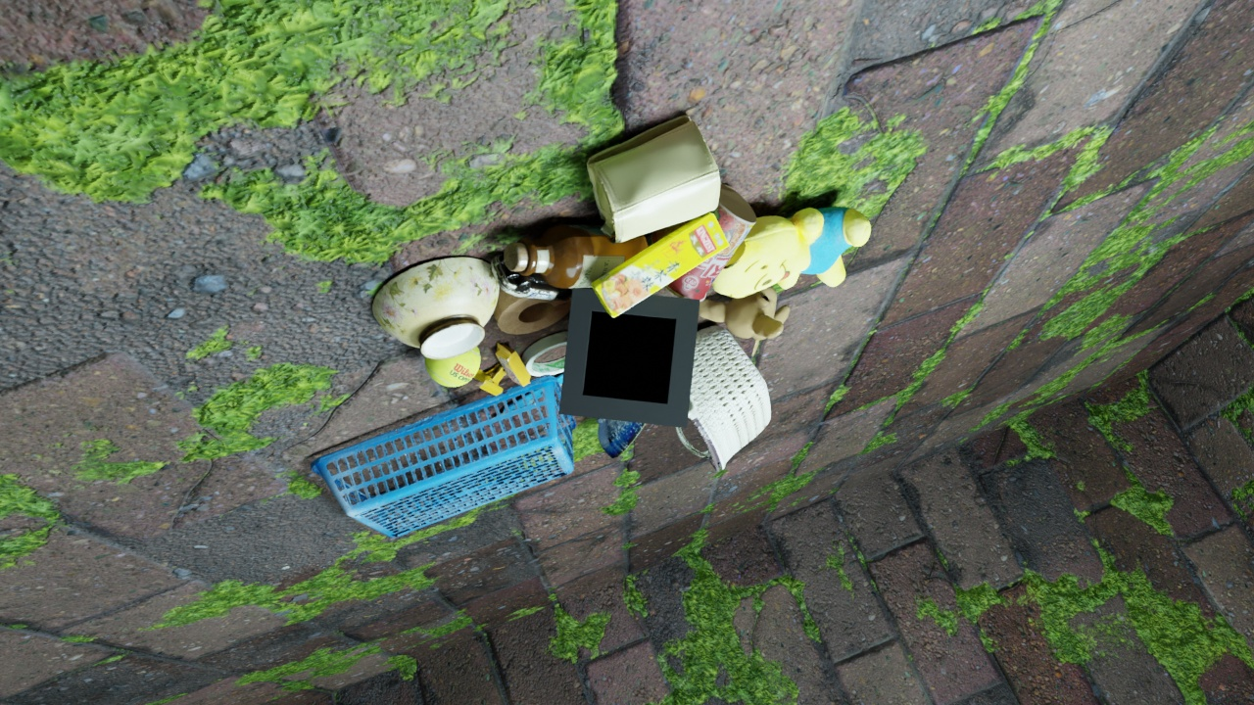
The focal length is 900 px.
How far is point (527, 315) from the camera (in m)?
1.046
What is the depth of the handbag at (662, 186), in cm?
89.8
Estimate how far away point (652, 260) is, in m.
0.932
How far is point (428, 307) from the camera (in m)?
0.948
